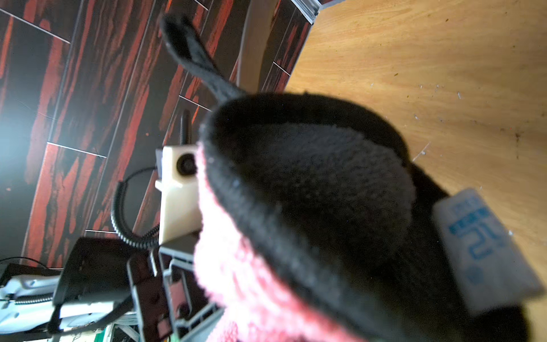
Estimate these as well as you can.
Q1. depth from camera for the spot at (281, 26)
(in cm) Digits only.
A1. 62.4

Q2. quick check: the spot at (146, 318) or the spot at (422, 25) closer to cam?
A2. spot at (146, 318)

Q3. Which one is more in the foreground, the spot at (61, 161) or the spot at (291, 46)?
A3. spot at (61, 161)

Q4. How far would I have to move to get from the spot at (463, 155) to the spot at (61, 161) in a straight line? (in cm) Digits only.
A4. 82.2

